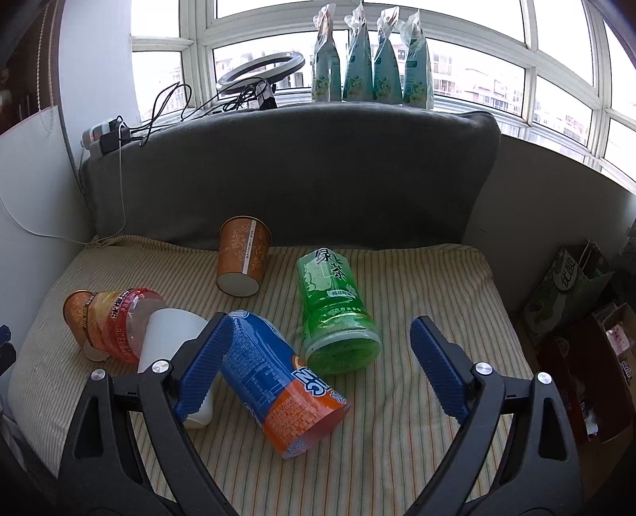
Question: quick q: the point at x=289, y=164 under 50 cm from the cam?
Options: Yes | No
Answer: Yes

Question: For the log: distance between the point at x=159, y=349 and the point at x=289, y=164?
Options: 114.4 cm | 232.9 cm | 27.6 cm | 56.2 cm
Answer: 27.6 cm

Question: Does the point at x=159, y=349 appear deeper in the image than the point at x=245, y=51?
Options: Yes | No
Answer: No

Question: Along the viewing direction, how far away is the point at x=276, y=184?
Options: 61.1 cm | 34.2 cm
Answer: 34.2 cm

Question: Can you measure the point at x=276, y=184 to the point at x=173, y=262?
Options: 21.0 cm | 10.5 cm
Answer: 21.0 cm

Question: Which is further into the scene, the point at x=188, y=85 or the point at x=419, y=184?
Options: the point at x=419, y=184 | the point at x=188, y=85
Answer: the point at x=188, y=85

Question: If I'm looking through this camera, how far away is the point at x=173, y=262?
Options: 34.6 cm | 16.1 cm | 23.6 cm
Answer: 34.6 cm

